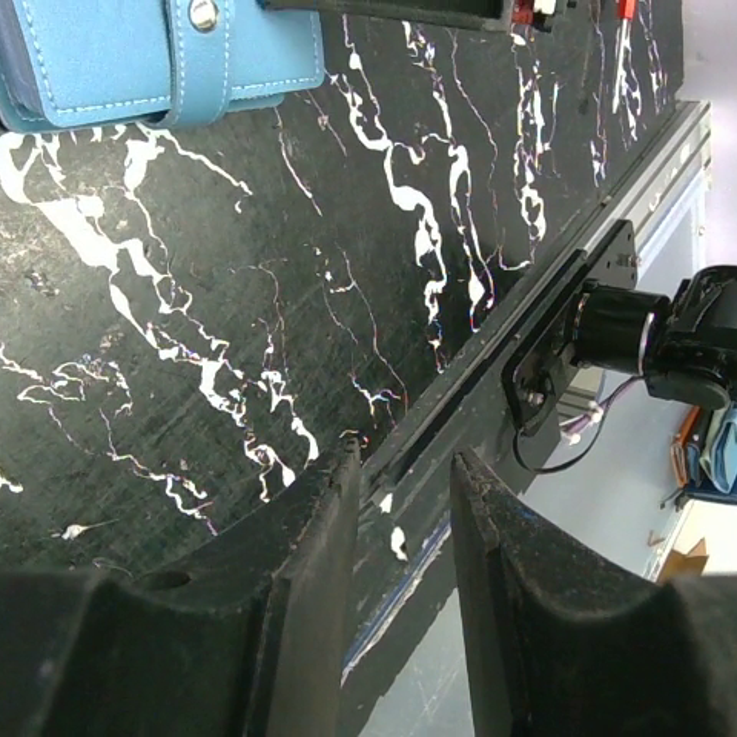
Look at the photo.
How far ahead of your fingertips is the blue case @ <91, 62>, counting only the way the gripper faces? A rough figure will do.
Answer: 10 centimetres more.
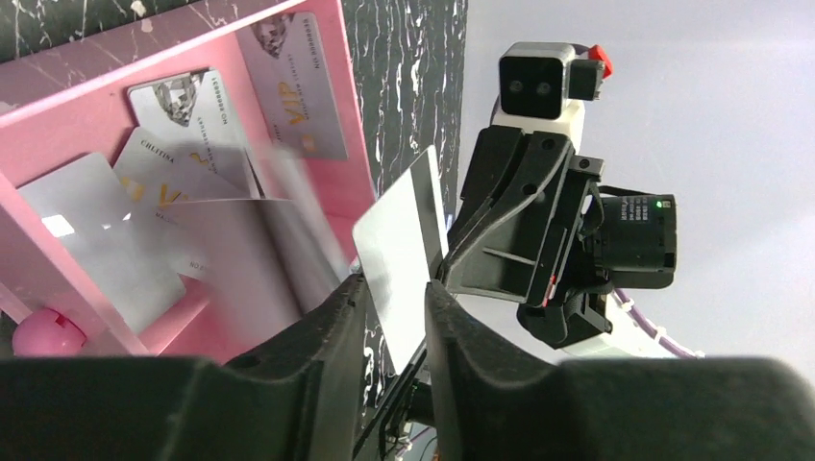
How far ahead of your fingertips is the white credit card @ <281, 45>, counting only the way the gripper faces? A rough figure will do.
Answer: 14 centimetres more.
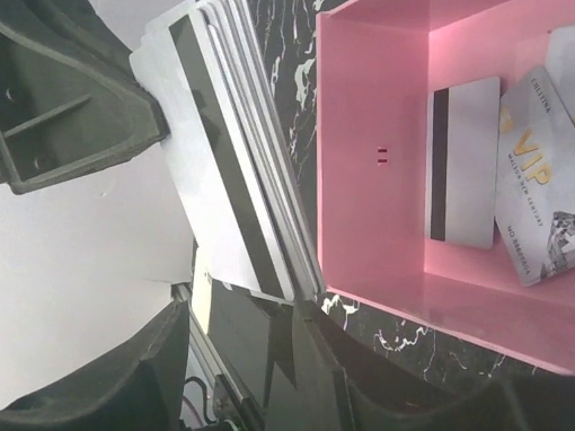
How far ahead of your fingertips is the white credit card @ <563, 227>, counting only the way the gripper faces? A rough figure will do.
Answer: 6 centimetres more.
